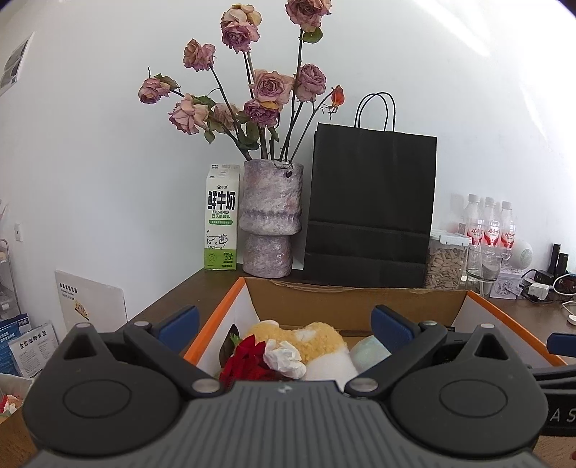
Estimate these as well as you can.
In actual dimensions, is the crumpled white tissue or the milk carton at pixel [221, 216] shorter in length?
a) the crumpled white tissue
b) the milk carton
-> a
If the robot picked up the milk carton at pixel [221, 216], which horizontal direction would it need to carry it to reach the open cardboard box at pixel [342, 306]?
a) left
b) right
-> b
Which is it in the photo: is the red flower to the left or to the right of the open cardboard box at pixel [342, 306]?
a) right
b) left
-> b
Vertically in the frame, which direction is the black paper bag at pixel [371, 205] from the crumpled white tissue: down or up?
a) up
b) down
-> a
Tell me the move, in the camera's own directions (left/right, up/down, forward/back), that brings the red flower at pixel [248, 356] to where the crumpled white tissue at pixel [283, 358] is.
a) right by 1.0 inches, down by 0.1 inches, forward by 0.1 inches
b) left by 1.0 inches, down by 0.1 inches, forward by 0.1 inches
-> a
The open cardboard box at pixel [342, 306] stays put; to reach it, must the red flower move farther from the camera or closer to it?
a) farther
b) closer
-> a
